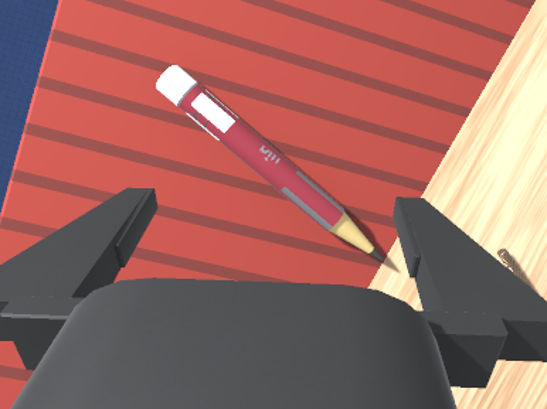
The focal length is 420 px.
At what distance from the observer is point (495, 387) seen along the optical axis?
217mm

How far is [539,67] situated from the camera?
200 mm

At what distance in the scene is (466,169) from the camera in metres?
0.20

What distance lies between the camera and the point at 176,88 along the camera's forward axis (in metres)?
0.17

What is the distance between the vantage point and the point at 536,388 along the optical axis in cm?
21.9

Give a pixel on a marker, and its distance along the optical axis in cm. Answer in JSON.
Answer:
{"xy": [260, 156], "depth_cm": 18.1}

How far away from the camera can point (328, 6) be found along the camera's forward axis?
0.19m

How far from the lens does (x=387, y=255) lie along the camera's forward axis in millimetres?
204
